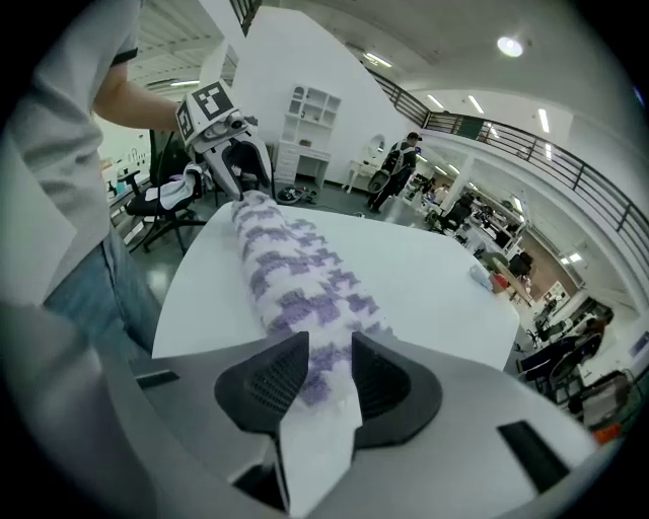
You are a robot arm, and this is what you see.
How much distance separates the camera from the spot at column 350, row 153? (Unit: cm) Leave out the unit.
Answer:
329
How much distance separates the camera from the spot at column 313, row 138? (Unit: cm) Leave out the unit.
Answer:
304
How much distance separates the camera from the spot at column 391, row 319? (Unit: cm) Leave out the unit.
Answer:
24
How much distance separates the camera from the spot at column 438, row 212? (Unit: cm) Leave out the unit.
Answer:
368
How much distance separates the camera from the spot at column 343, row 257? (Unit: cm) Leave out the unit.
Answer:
32
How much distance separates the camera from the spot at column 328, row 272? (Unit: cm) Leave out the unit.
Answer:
27
